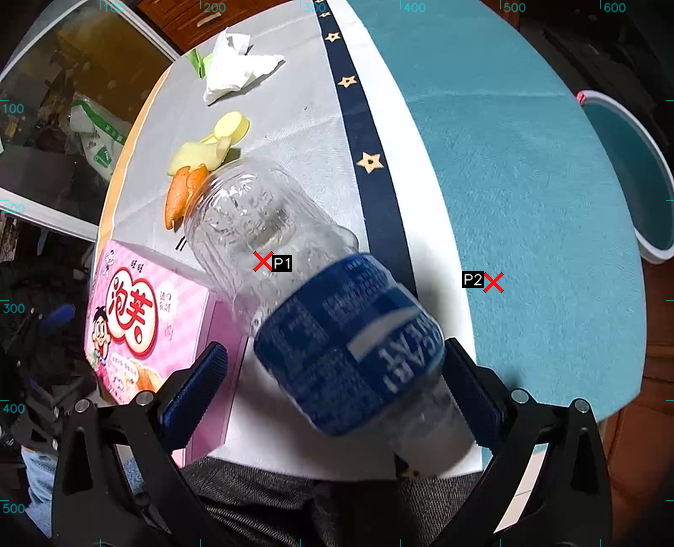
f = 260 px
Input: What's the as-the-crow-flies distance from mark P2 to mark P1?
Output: 11.1 centimeters
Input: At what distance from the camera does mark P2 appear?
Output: 11.6 centimeters
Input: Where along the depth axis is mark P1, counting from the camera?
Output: 9.6 centimeters
